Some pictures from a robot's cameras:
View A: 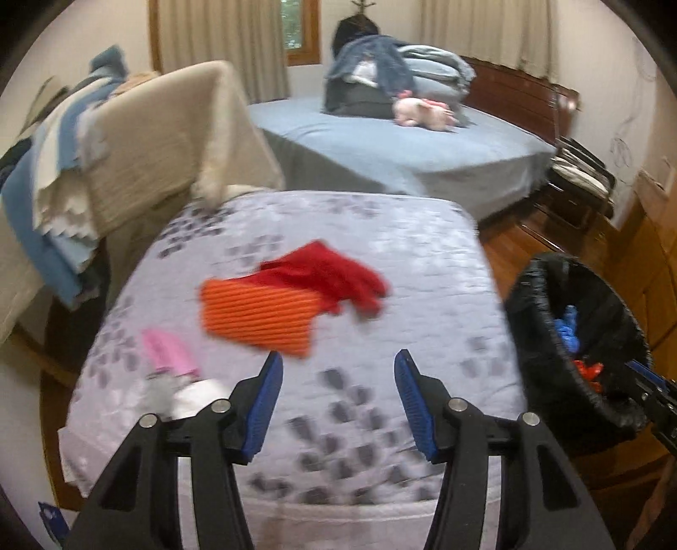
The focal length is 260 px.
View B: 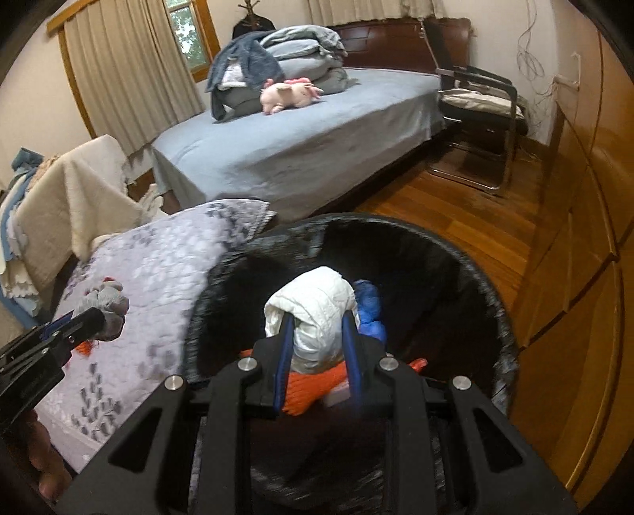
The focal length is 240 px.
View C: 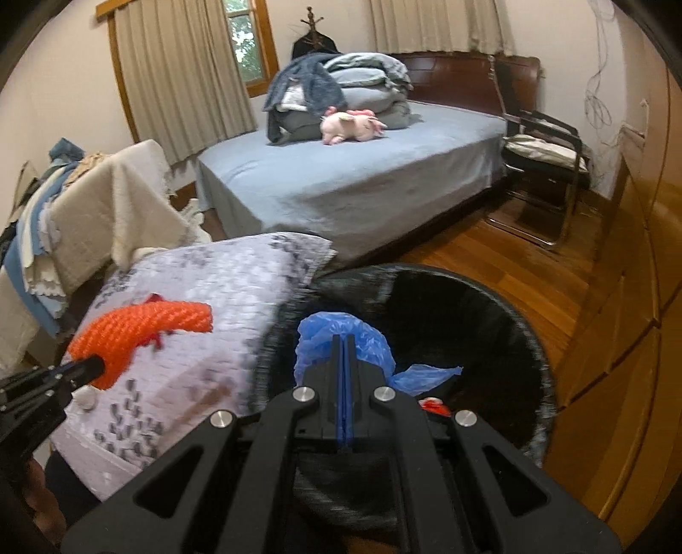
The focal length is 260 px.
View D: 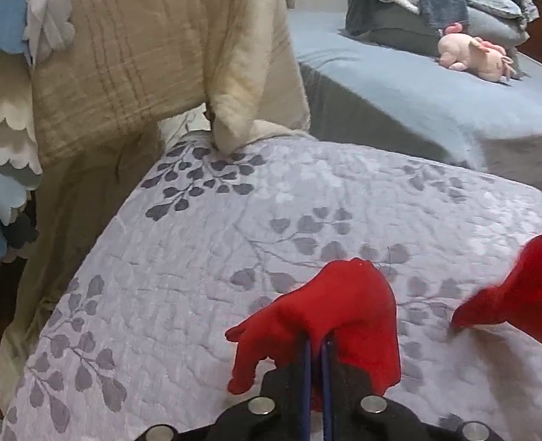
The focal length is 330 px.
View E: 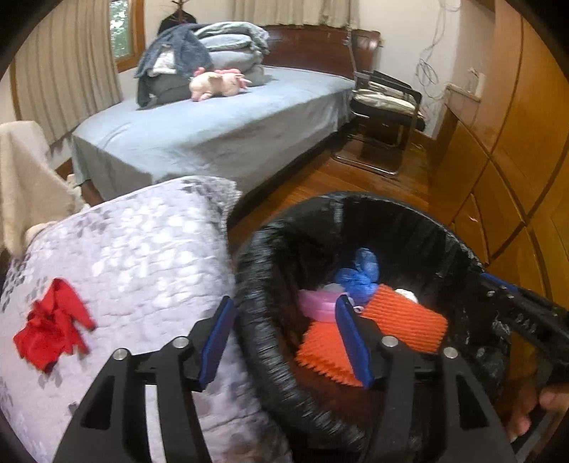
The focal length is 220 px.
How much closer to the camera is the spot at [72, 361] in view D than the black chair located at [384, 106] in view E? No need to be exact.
75cm
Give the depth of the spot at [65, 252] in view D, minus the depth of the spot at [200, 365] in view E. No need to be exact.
92cm
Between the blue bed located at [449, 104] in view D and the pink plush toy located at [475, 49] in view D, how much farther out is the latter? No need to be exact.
24cm
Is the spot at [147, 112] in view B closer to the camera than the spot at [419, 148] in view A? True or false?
false
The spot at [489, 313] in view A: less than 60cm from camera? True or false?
true
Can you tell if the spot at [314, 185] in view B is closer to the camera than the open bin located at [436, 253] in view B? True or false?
false
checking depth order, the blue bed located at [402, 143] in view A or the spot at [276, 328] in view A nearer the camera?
the spot at [276, 328] in view A
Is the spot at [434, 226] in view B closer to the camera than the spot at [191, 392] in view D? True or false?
false
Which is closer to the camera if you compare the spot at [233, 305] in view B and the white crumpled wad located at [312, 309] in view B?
the white crumpled wad located at [312, 309] in view B
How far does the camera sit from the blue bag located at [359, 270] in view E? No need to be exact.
34cm
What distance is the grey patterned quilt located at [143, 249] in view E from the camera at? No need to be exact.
24cm
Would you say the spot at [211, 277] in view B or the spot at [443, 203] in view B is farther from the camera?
the spot at [443, 203] in view B
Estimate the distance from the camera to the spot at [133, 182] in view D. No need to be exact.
125cm
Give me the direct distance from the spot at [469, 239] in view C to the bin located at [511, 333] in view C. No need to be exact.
106cm
